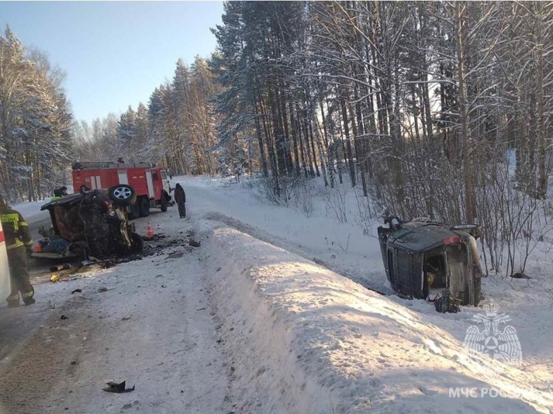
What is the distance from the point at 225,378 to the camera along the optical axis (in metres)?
3.63

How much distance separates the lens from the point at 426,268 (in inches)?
235

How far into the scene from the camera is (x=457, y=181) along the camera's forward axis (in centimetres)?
948

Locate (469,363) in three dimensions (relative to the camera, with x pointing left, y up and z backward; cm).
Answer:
(-167, -136, -322)

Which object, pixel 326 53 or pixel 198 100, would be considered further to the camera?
pixel 198 100

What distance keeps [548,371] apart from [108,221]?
28.6 feet

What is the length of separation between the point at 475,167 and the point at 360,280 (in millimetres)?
4128

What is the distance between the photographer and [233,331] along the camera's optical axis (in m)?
4.47

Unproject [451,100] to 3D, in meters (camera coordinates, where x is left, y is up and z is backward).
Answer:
(-5.96, 3.65, -12.70)

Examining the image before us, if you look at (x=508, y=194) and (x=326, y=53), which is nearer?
(x=508, y=194)

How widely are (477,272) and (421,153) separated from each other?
207 inches

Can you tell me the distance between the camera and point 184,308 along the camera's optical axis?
18.6 feet

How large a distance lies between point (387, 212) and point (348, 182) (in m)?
16.0

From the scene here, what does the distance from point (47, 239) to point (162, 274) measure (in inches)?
170

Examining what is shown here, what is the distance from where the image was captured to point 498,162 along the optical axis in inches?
340

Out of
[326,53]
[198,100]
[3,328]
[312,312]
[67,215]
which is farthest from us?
[198,100]

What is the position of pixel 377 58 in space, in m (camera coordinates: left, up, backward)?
(-3.36, 4.97, -12.41)

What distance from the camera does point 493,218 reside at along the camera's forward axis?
881 centimetres

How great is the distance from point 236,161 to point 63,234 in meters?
36.4

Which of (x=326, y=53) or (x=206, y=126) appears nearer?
(x=326, y=53)

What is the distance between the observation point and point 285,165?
30.8 metres

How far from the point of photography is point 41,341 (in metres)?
4.71

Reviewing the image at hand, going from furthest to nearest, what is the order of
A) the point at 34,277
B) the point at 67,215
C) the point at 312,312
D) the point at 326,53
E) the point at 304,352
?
the point at 326,53 → the point at 67,215 → the point at 34,277 → the point at 312,312 → the point at 304,352
